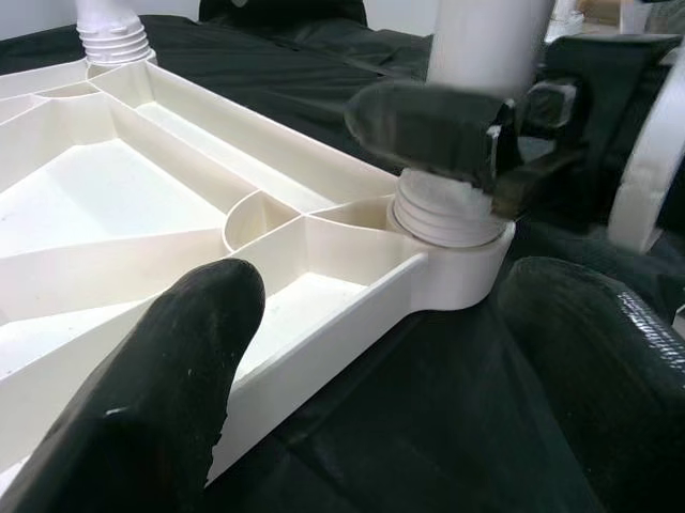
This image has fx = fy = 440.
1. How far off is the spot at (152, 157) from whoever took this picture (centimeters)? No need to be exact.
29cm.
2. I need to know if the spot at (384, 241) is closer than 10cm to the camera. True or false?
False.
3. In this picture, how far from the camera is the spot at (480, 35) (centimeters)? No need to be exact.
14cm.
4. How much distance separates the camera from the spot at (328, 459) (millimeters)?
154mm.
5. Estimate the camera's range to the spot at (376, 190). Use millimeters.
231mm.
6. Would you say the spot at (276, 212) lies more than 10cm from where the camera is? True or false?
True.
